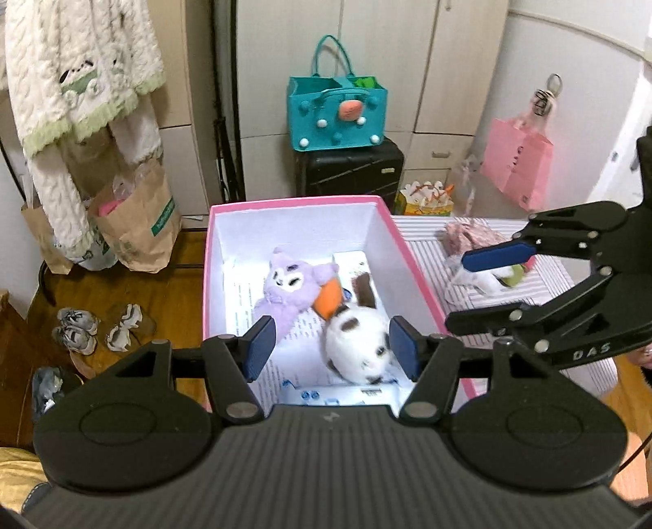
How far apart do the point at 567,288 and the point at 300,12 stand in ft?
3.315

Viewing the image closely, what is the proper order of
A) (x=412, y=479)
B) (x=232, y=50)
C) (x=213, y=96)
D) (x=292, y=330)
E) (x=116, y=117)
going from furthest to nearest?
(x=213, y=96)
(x=116, y=117)
(x=232, y=50)
(x=292, y=330)
(x=412, y=479)

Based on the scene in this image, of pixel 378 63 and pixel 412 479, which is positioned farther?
pixel 378 63

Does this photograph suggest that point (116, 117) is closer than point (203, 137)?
Yes

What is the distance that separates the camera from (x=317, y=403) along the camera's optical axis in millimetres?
272

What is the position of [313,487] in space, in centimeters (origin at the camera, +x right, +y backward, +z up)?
(-0.2, -3.7, -3.7)

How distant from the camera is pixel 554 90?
28.95 inches

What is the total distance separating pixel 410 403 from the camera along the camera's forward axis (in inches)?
2.46

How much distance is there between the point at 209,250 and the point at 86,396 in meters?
0.253

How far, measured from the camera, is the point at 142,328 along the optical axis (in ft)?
3.179

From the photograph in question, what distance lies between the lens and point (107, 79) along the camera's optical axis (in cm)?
53.6

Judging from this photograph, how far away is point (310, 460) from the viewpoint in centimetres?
4.3

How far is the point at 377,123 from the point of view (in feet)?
2.912

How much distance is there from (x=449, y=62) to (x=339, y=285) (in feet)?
3.493

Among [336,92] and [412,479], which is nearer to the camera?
[412,479]

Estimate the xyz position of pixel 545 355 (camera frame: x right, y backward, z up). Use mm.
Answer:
(105, -114, -51)

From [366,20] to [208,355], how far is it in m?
1.065

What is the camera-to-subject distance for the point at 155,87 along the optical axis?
2.414 ft

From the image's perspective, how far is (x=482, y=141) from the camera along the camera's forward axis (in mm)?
1191

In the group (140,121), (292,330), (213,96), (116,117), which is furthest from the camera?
(213,96)

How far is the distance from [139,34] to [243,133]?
1.717 feet

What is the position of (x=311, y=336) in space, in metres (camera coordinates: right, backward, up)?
(-0.020, -0.346, -0.099)

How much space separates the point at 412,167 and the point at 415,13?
68.2 centimetres
